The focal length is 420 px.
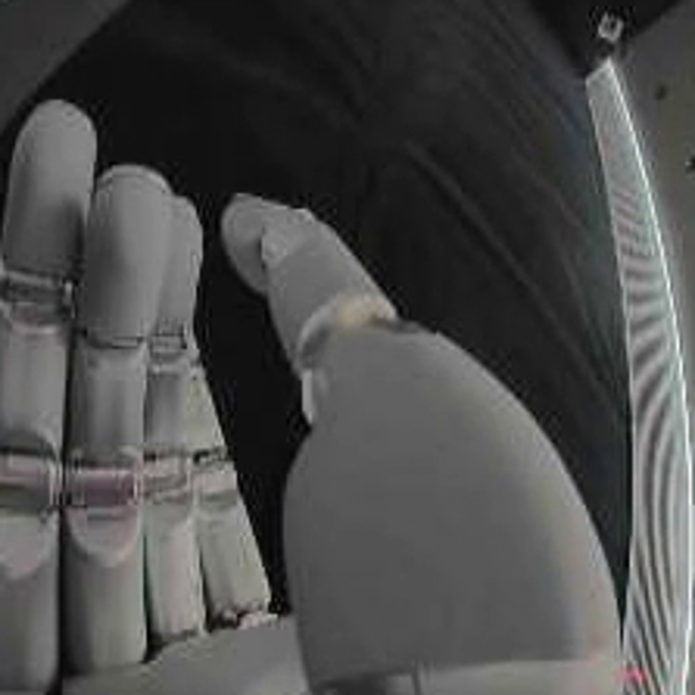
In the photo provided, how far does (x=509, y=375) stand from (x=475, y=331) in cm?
13.4

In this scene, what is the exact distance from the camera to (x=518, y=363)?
1023mm

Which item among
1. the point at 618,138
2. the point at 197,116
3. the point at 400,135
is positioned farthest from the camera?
the point at 618,138

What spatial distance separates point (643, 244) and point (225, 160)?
2.041 metres

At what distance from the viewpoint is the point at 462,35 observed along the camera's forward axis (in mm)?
1397

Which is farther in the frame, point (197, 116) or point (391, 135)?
point (391, 135)

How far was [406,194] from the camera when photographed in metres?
0.914

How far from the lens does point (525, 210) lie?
1277mm

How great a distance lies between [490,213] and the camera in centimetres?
112.5

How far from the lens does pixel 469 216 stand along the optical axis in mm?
1047

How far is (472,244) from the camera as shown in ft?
3.347

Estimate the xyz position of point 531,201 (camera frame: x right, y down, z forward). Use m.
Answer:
(0.623, -0.392, 1.327)

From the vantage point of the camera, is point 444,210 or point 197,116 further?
point 444,210

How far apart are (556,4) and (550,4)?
43mm

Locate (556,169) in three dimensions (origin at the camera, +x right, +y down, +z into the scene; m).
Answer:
(0.872, -0.584, 1.590)

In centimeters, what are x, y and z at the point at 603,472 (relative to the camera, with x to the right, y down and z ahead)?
(84.1, 30.6, 122.2)

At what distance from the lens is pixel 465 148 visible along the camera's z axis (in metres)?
1.141

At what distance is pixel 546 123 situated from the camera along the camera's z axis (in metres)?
1.696

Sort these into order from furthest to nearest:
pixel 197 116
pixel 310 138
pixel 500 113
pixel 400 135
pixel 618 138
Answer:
pixel 618 138 → pixel 500 113 → pixel 400 135 → pixel 310 138 → pixel 197 116

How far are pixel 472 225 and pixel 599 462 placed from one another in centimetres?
74.7

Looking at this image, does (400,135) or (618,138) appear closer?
(400,135)

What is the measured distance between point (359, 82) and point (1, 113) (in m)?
0.863

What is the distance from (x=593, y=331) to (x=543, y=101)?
3.072 feet
